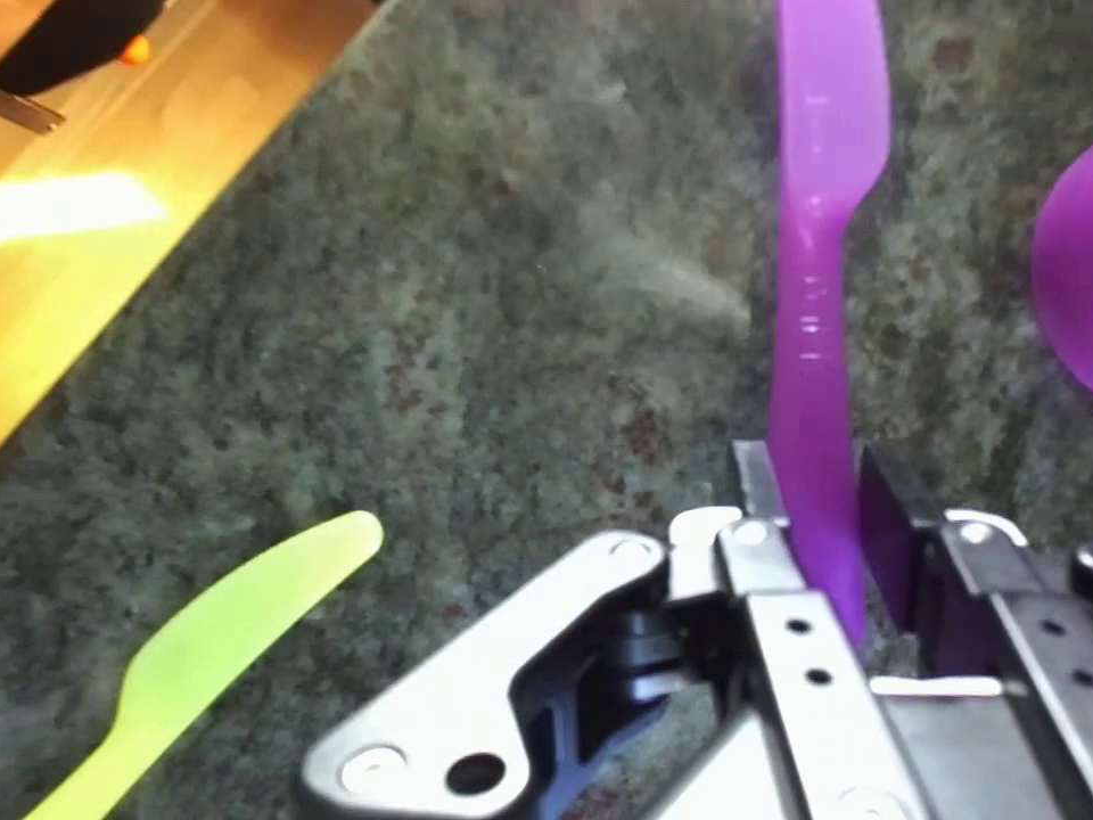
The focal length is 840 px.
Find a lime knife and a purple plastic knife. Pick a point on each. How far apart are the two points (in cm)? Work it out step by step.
Lime knife: pixel (246, 611), depth ≈ 21.1 cm
Purple plastic knife: pixel (818, 183), depth ≈ 18.4 cm
Gap in the image plane ≈ 17.2 cm
Depth gap = 21.1 - 18.4 = 2.7 cm
Distance = √(gap in the image plane² + depth gap²) = √(17.2² + 2.7²) = 17.4 cm
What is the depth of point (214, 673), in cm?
21.0
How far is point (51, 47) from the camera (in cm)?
39.5
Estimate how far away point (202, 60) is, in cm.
118.2
